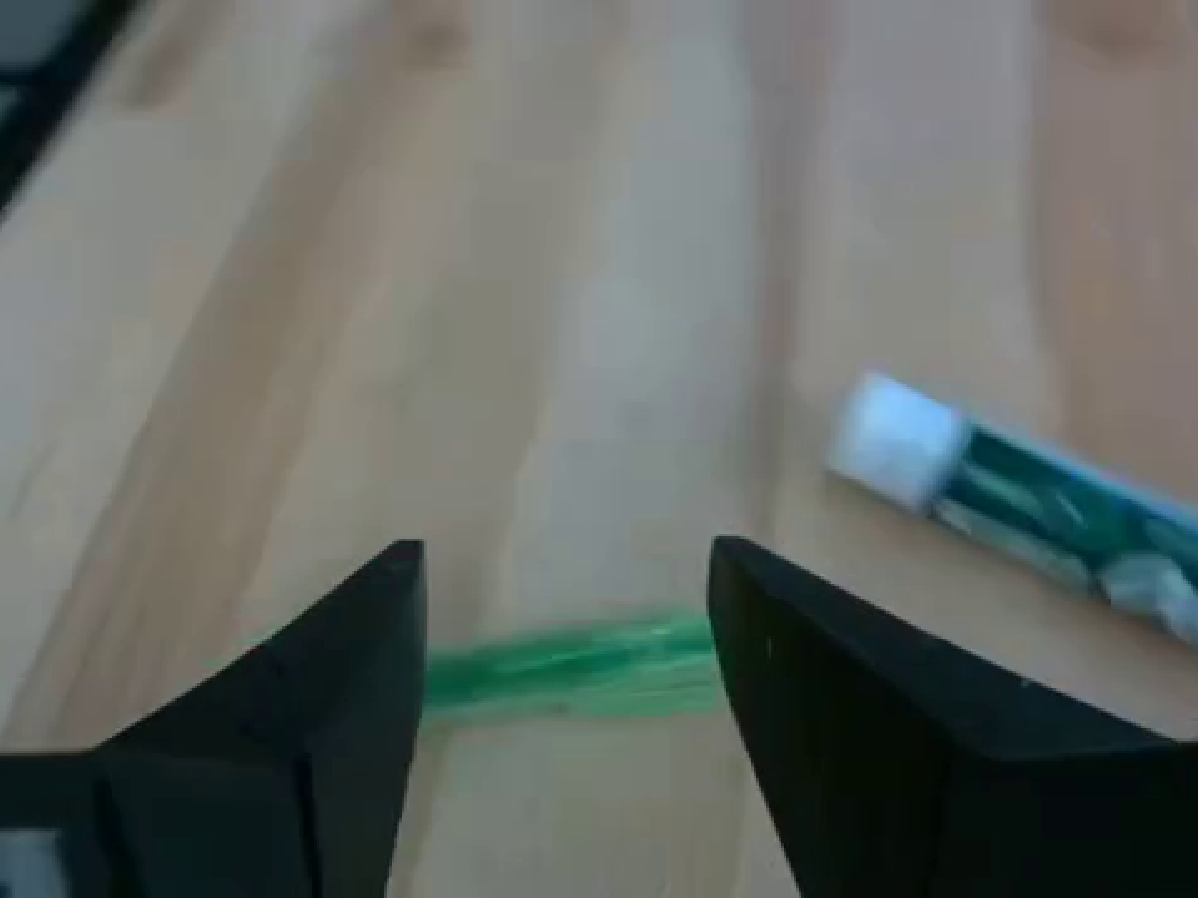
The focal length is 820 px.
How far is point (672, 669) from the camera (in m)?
0.129
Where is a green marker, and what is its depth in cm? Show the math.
Position in the image: (1091, 527)
Edges: (1063, 579), (1109, 476)
Apparent span = sqrt((1109 - 1063)**2 + (579 - 476)**2) = 113 px
Actual span ~ 1.7 cm
Depth = focal length * actual span / apparent span = 820 * 1.7 / 113 = 12.3 cm
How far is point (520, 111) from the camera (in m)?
0.191
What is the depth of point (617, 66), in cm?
19.6
